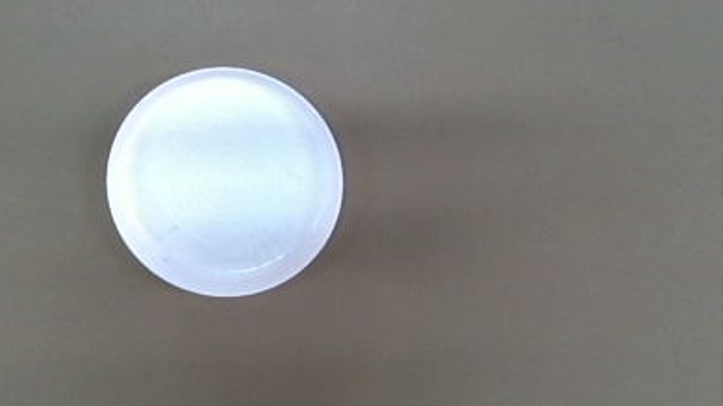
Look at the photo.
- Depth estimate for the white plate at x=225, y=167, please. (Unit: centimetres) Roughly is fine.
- 57 centimetres
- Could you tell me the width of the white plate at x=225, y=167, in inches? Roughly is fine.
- 7 inches
